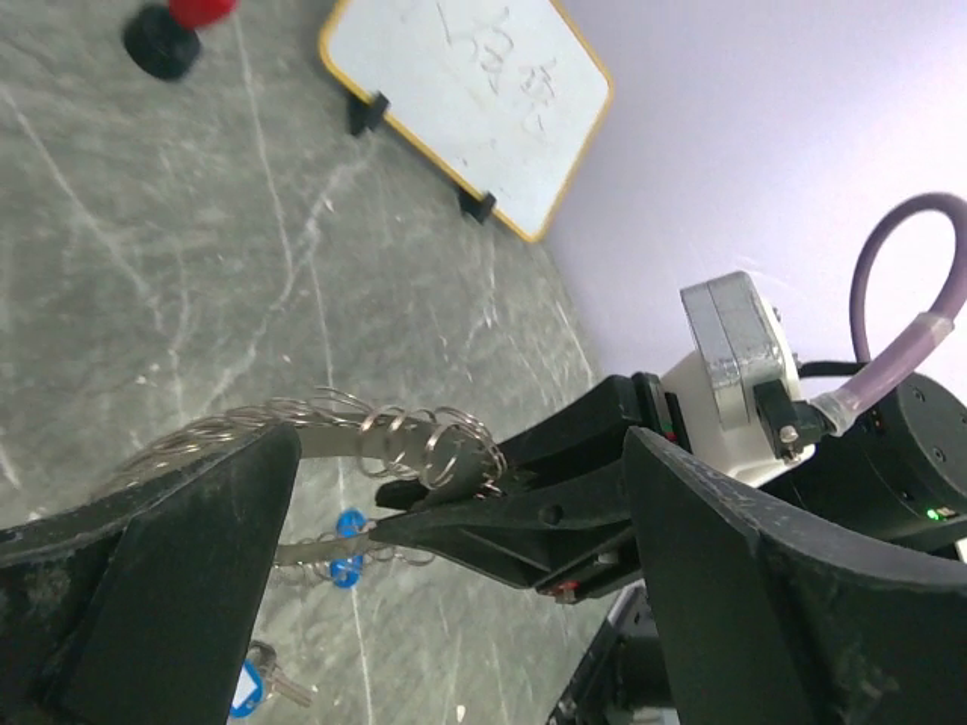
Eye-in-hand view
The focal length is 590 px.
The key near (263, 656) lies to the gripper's left.
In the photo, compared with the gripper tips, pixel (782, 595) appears lower.
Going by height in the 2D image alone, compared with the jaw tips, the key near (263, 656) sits lower.
